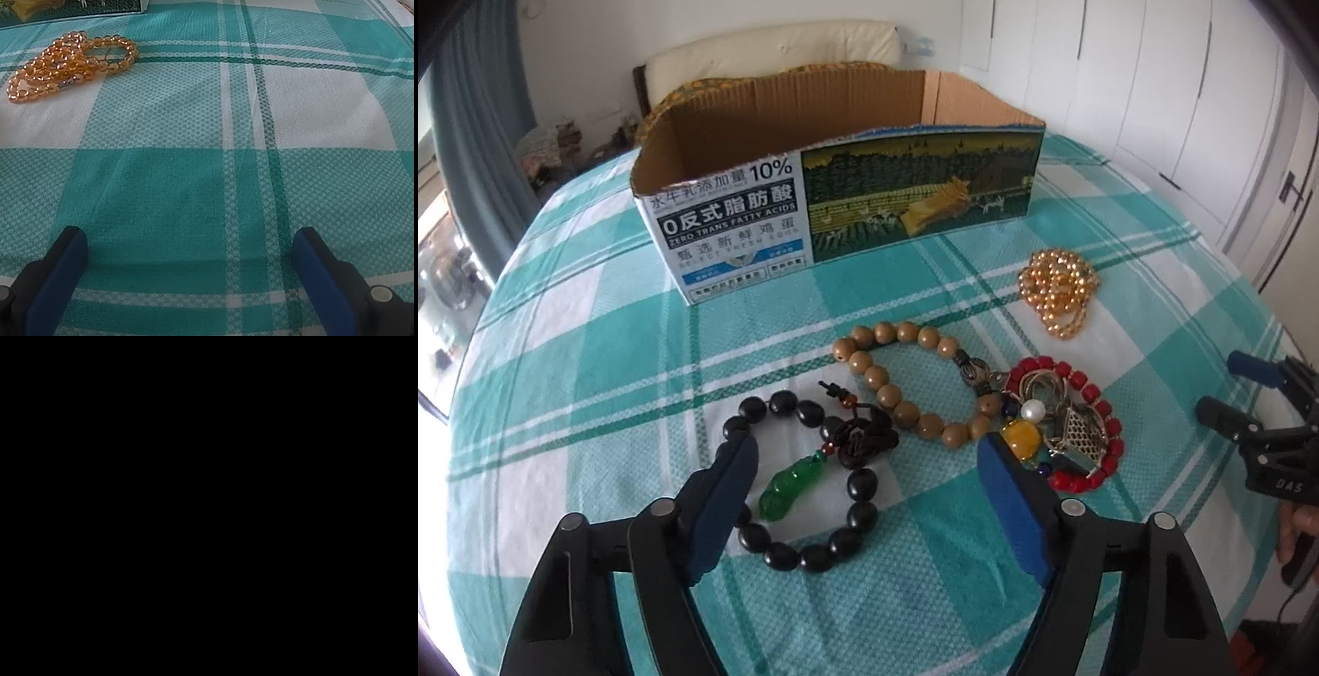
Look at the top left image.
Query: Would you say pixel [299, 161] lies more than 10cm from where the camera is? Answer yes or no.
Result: yes
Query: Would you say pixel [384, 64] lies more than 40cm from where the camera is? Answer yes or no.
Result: no
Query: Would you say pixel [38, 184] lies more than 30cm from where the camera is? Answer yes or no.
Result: no
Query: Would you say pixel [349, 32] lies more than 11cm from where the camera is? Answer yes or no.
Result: yes
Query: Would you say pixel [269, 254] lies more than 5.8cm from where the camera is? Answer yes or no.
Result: yes
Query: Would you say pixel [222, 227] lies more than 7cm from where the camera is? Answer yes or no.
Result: yes
